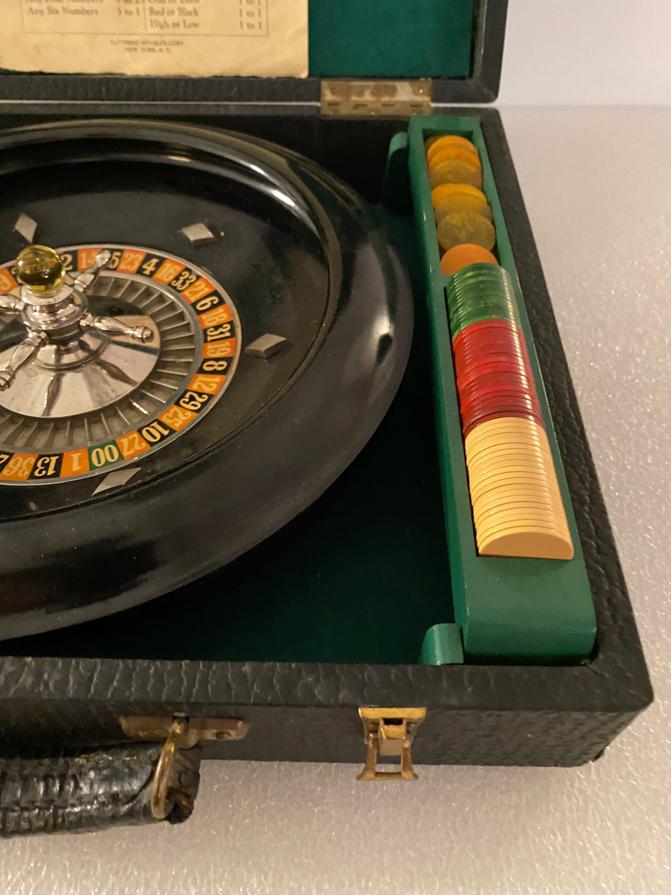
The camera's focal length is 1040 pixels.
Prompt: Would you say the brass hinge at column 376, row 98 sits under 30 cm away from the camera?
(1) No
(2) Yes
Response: (1) No

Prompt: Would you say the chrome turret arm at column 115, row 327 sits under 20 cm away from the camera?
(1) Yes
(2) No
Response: (2) No

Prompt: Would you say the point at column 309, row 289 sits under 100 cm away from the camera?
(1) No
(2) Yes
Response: (2) Yes

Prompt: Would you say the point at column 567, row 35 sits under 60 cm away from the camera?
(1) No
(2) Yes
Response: (1) No

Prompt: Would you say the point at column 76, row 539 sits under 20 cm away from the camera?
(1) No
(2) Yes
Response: (1) No

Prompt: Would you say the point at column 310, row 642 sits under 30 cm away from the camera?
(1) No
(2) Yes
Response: (1) No

